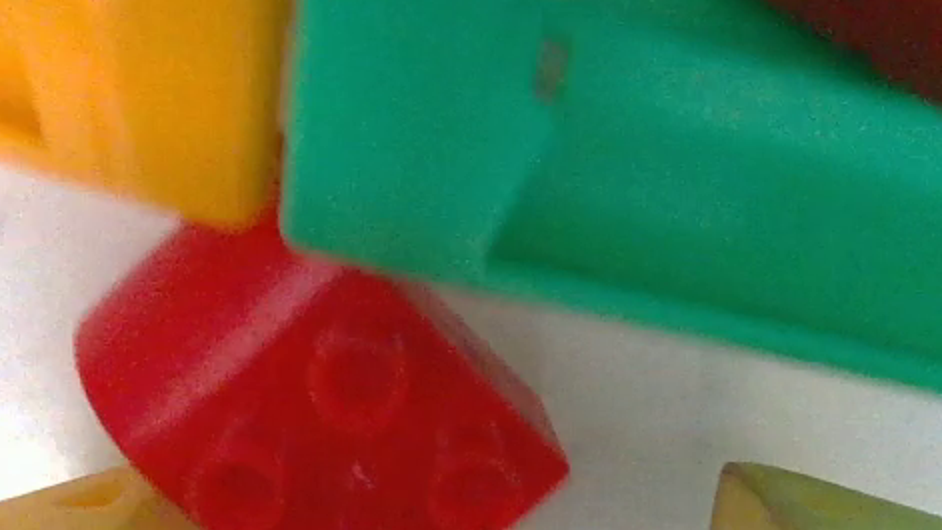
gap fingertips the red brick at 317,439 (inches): 1
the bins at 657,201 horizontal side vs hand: right
